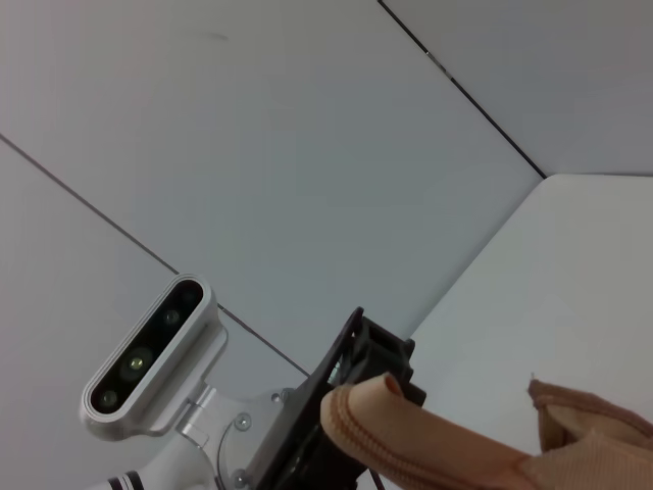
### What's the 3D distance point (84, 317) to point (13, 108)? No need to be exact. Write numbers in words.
twenty-four centimetres

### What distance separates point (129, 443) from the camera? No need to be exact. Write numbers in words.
seventy-four centimetres

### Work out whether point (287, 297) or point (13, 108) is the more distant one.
point (287, 297)

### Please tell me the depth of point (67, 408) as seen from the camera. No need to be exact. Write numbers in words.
seventy-one centimetres

